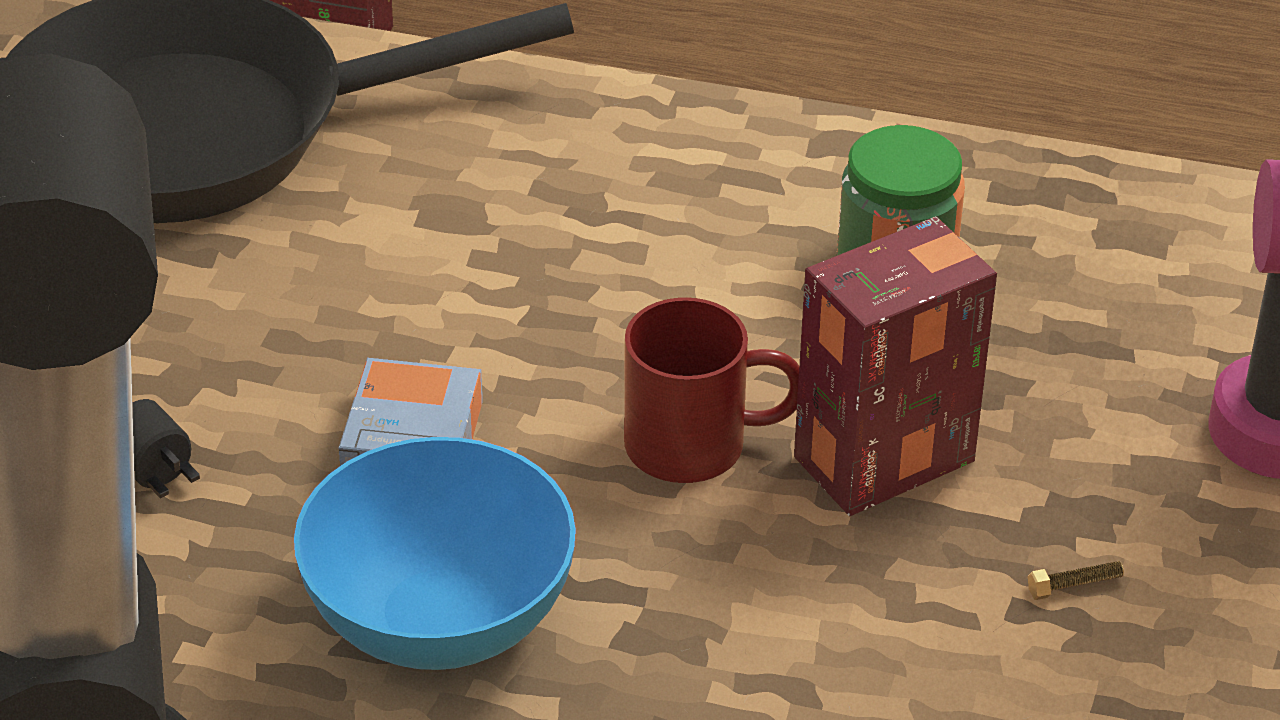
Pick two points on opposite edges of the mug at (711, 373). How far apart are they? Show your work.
True span: about 10.9 cm
Edge pixels: (711, 301), (711, 478)
Apparent span = 478 - 301 = 177 px
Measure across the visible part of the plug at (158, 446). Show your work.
True span: about 5.3 cm
Edge pixels: (145, 399), (168, 482)
Apparent span = sqrt((168 - 145)^2 + (482 - 399)^2) = 86 px
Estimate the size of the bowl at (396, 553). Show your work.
True span: about 15.9 cm
Edge pixels: (295, 553), (572, 553)
Apparent span = 572 - 295 = 277 px
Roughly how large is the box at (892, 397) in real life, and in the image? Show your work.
True span: about 17.0 cm
Edge pixels: (886, 499), (903, 229)
Apparent span = sqrt((903 - 886)^2 + (499 - 229)^2) = 271 px
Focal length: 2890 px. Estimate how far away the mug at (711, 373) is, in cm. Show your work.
Depth = focal length * true span / apparent span = 2890 * 10.9 / 177 = 178.0 cm
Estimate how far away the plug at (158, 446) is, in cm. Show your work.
Depth = focal length * true span / apparent span = 2890 * 5.3 / 86 = 178.1 cm
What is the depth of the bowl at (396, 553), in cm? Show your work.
Depth = focal length * true span / apparent span = 2890 * 15.9 / 277 = 165.9 cm
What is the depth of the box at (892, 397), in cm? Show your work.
Depth = focal length * true span / apparent span = 2890 * 17.0 / 271 = 181.3 cm
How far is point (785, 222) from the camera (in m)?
1.967
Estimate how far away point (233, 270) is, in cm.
192.5
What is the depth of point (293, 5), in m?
3.374
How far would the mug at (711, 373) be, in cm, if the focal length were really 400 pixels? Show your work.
Depth = focal length * true span / apparent span = 400 * 10.9 / 177 = 24.6 cm
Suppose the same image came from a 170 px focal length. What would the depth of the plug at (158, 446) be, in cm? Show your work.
Depth = focal length * true span / apparent span = 170 * 5.3 / 86 = 10.5 cm
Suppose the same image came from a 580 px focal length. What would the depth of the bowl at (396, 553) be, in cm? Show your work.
Depth = focal length * true span / apparent span = 580 * 15.9 / 277 = 33.3 cm
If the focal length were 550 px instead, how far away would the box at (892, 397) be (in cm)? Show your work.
Depth = focal length * true span / apparent span = 550 * 17.0 / 271 = 34.5 cm
